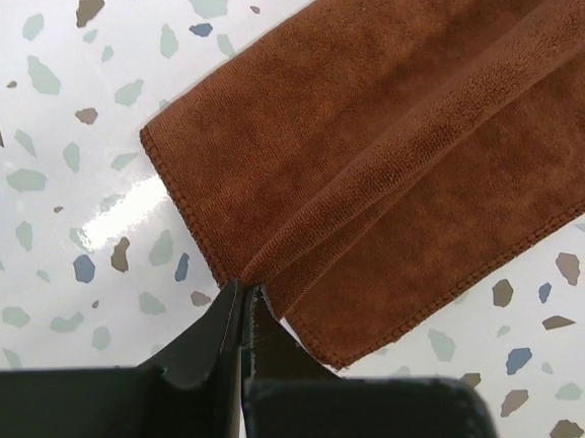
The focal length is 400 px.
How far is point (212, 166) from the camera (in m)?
0.204
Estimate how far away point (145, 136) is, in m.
0.203
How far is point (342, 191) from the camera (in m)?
0.159
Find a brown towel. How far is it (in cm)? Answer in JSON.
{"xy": [387, 147], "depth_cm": 16.3}
